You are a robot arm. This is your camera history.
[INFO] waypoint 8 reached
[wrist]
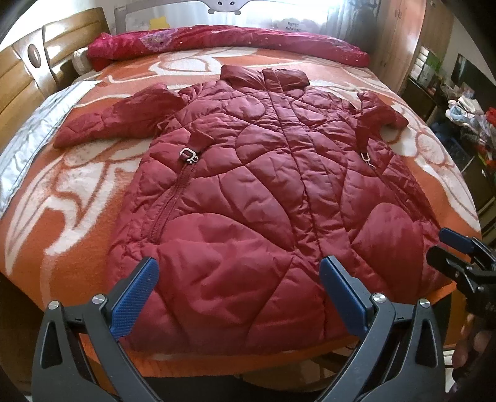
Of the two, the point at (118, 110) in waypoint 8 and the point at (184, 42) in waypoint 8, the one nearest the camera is the point at (118, 110) in waypoint 8.
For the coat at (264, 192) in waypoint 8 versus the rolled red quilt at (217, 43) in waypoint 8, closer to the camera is the coat.
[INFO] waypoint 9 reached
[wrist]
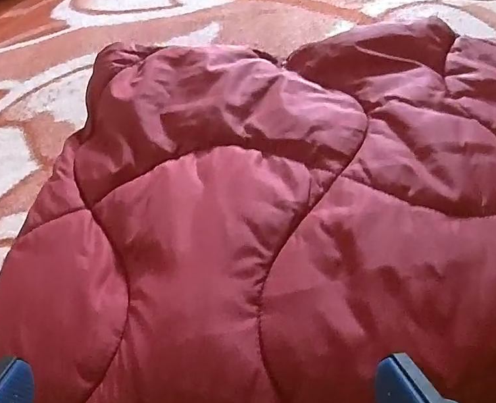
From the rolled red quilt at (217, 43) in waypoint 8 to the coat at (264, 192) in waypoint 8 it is 1.01 m.
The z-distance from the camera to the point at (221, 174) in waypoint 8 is 0.25 m.
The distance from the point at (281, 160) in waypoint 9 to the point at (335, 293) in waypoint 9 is 0.09 m.
